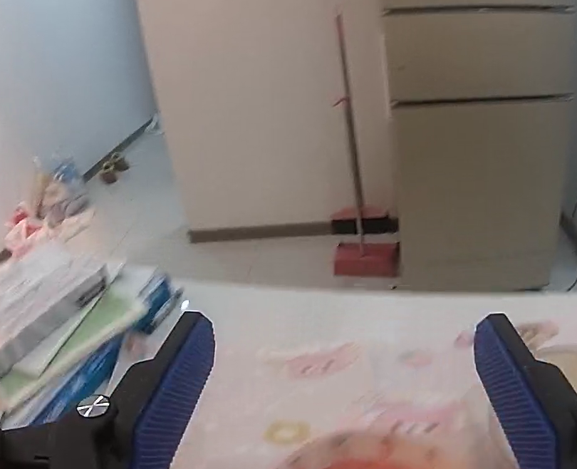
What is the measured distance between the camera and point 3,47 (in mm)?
2036

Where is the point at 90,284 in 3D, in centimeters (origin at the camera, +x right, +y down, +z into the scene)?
(-21.1, 5.5, 43.1)

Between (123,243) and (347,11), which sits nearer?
(347,11)

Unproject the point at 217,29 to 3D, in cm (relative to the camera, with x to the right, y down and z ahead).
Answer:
(-28.2, -75.7, 150.0)

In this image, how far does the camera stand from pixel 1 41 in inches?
79.37

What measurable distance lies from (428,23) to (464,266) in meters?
0.75

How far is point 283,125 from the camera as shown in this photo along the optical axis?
1.64 m

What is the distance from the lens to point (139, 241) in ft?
7.09

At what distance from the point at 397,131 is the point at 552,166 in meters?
0.47

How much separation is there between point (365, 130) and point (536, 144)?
587 mm

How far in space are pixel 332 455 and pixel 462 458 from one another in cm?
10.5

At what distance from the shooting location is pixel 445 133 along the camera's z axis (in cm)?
108.6

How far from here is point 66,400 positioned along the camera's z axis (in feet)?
1.16

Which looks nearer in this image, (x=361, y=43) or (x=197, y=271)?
(x=361, y=43)

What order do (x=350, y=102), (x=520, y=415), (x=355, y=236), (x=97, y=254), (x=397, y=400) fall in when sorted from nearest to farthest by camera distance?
1. (x=520, y=415)
2. (x=397, y=400)
3. (x=350, y=102)
4. (x=355, y=236)
5. (x=97, y=254)

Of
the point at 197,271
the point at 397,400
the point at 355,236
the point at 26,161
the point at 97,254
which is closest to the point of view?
the point at 397,400

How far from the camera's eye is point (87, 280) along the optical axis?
42.7 centimetres

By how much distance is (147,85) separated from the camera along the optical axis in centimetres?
366.2

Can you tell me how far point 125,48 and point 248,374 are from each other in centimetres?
357.5

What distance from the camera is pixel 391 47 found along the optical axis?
3.275ft

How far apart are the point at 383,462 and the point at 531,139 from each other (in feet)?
3.52

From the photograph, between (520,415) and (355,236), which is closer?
(520,415)

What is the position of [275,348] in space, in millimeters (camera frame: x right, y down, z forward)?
(-14, 110, 417)
